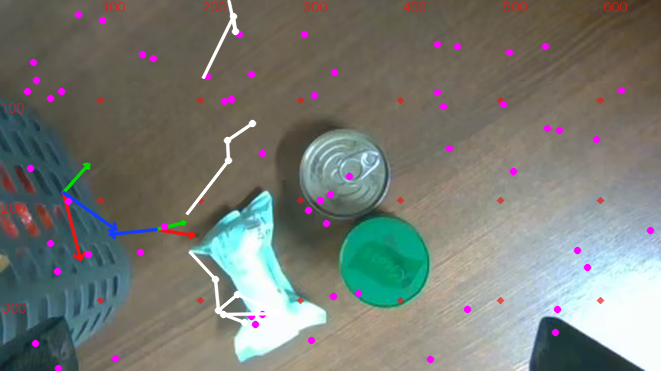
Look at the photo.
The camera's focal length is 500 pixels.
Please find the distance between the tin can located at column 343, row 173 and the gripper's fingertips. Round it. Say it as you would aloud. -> thirty-three centimetres
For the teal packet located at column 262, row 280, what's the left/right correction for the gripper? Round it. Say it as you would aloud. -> left four centimetres
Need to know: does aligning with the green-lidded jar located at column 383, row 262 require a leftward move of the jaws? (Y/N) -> N
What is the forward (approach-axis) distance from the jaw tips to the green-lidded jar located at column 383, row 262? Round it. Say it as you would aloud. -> twenty-three centimetres
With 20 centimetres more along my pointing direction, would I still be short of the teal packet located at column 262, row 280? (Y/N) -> Y
